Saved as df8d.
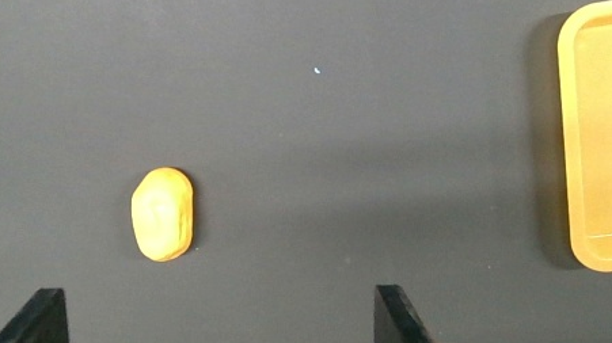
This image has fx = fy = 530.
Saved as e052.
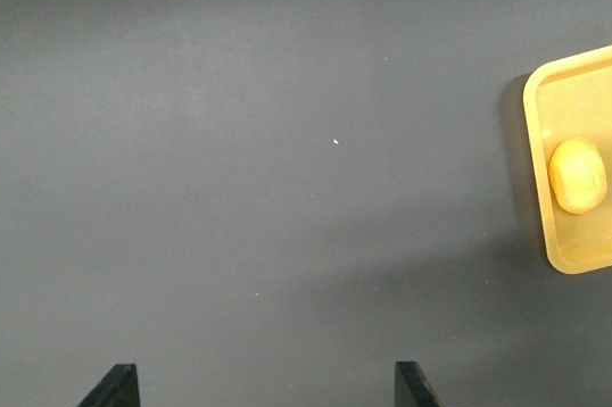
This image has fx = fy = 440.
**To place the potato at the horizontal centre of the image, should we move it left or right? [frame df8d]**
right

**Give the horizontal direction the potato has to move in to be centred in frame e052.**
left

